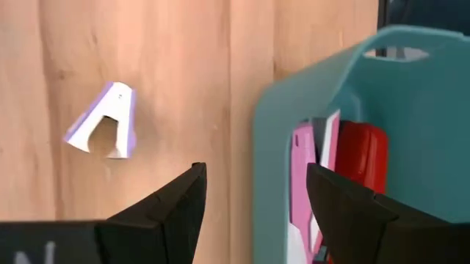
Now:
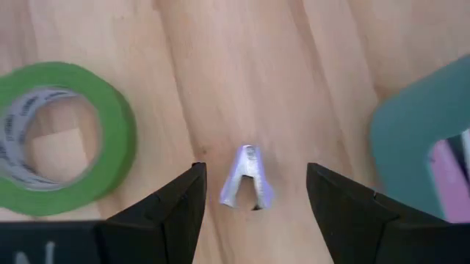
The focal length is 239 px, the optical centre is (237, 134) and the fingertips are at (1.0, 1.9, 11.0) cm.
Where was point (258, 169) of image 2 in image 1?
[128, 114]
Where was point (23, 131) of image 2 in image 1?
out of view
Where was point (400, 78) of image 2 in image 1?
[297, 66]
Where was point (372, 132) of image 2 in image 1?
[259, 106]
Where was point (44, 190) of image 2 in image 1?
out of view
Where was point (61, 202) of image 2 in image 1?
out of view
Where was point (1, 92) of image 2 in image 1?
out of view
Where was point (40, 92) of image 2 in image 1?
out of view
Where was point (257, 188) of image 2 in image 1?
[120, 135]
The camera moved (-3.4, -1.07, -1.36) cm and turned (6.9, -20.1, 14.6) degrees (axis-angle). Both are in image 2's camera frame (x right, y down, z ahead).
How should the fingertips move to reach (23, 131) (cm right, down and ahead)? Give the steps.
Match in image 1: out of view, so can't triangulate
Estimated depth ~ 20.5 cm
Right of the camera ~ -18.6 cm
Down from the camera ~ -0.2 cm
Offset = (right, down, depth) - fingertips = (-18.6, -0.2, 20.5) - (1.0, 1.9, 11.0) = (-19.6, -2.1, 9.5) cm
Between the fingers? no
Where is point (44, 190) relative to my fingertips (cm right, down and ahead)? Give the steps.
Match in image 1: out of view, so can't triangulate
Estimated depth ~ 18.3 cm
Right of the camera ~ -15.0 cm
Down from the camera ~ 4.4 cm
Offset = (right, down, depth) - fingertips = (-15.0, 4.4, 18.3) - (1.0, 1.9, 11.0) = (-16.0, 2.5, 7.3) cm
Between the fingers? no
